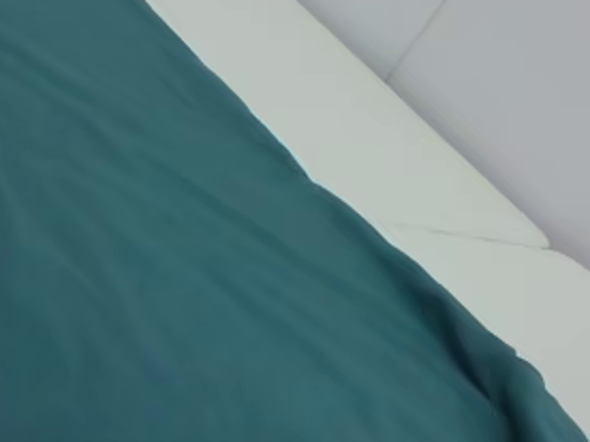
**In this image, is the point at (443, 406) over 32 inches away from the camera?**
no

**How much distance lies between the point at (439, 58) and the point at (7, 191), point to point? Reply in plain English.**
Measured in 3D, the distance from the point at (439, 58) to the point at (7, 191) is 22.7 inches.

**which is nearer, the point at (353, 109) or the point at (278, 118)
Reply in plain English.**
Weighing the point at (353, 109) against the point at (278, 118) for camera distance, the nearer is the point at (278, 118).

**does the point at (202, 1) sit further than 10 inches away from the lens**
yes

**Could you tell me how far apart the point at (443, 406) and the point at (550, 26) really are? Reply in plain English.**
As the crow flies, the point at (443, 406) to the point at (550, 26) is 18.0 inches.

